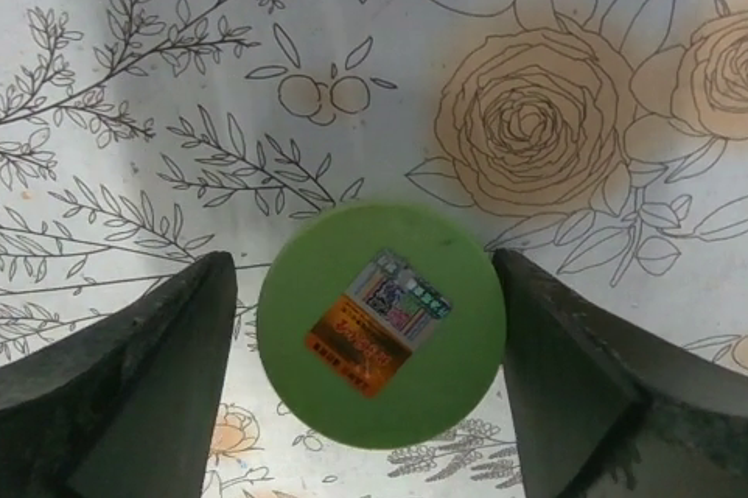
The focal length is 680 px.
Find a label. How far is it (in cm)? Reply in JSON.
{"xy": [370, 332], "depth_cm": 12.9}
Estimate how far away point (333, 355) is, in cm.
12.9
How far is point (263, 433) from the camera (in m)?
0.182
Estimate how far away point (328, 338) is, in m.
0.129
